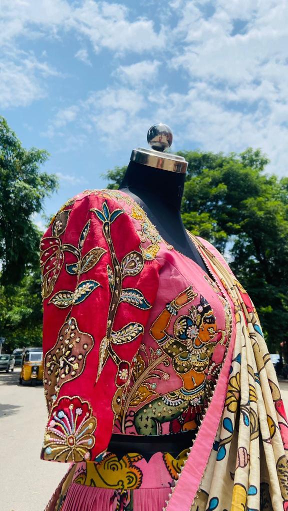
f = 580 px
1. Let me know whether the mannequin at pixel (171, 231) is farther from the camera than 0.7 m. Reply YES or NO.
YES
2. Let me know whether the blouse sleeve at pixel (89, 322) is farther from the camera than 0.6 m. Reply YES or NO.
YES
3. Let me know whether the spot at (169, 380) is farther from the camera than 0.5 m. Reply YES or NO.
YES
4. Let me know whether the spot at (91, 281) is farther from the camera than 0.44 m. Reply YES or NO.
YES
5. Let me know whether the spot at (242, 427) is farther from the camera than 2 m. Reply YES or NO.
NO
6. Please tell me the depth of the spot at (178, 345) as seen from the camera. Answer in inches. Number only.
35.5
